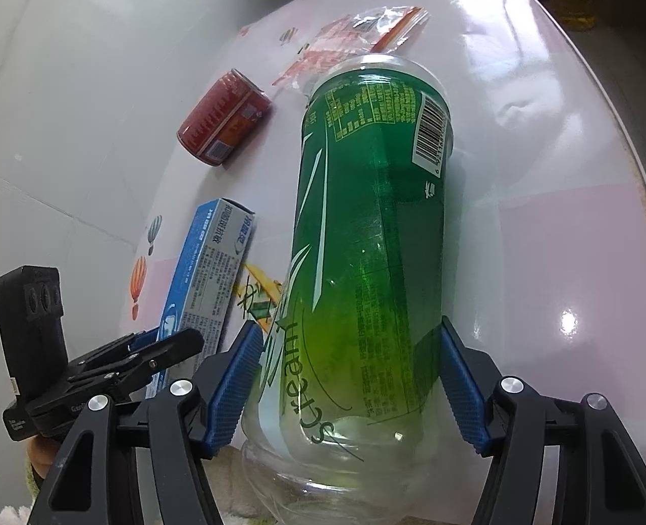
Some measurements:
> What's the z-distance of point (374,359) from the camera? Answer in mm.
90 millimetres.
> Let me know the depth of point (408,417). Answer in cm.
8.9 centimetres.
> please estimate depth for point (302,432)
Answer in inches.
3.5 inches.
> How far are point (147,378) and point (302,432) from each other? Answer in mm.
134 millimetres.
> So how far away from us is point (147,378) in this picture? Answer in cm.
16.7 centimetres.
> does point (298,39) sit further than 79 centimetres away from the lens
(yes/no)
No.
